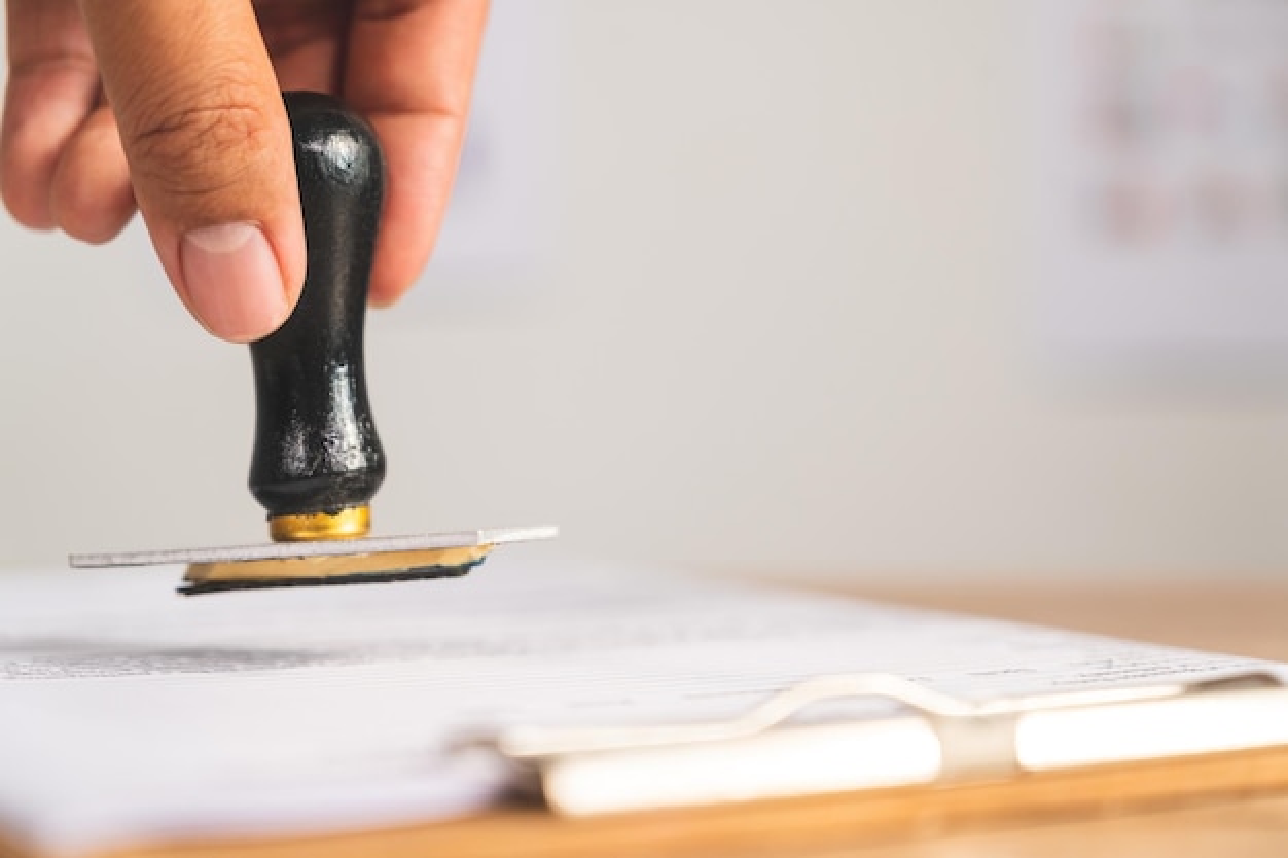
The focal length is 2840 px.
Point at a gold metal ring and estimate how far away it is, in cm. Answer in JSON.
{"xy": [319, 525], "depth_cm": 42.1}
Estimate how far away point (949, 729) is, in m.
0.332
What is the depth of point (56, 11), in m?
0.560
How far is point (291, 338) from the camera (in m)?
0.435
